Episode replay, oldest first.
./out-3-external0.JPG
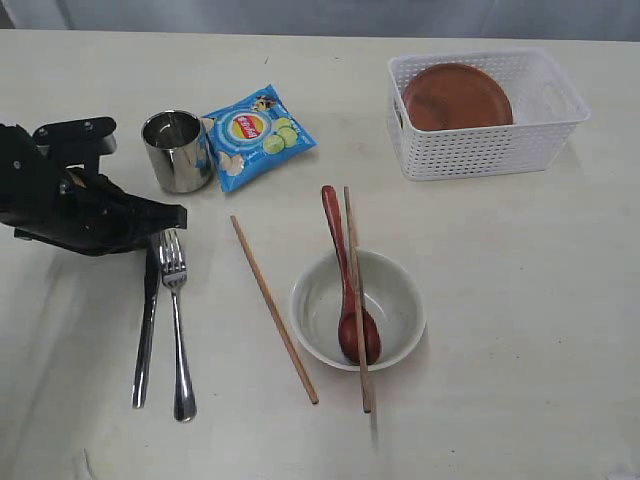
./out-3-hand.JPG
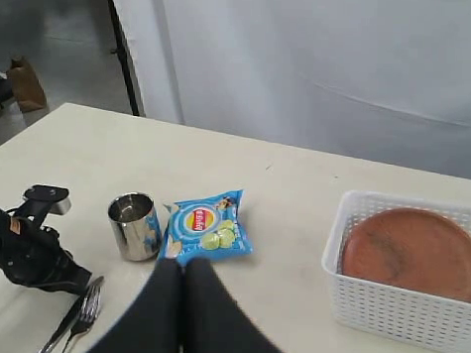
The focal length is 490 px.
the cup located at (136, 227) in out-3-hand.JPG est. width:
65 millimeters
